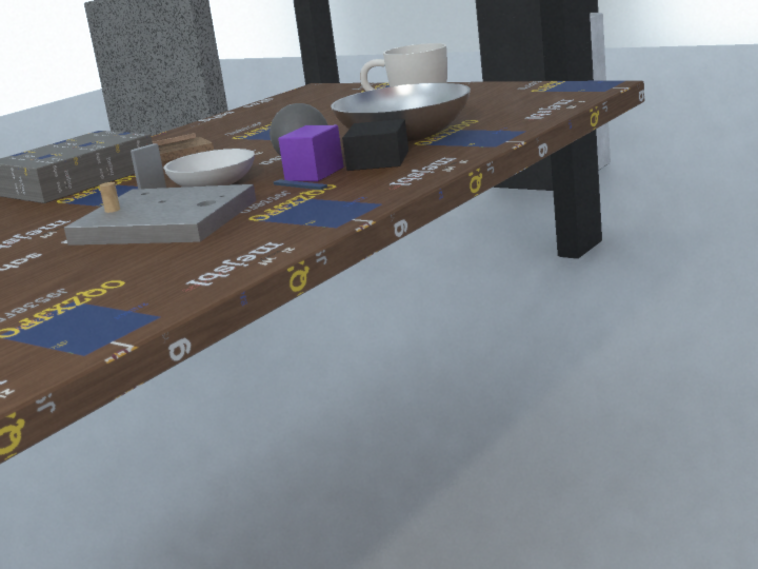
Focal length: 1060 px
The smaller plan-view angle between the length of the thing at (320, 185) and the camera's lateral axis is 41°.
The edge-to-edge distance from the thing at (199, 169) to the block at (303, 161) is 3.5 centimetres.
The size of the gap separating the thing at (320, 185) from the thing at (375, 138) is 5.8 centimetres.
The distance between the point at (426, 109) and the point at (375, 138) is 9.6 centimetres.
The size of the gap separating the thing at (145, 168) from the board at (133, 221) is 3.7 centimetres.
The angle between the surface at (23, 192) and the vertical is 0°.
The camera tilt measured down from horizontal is 20°.
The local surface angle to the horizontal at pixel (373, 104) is 57°.
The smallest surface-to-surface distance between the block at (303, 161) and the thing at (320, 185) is 0.5 centimetres.
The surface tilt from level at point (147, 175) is 90°.
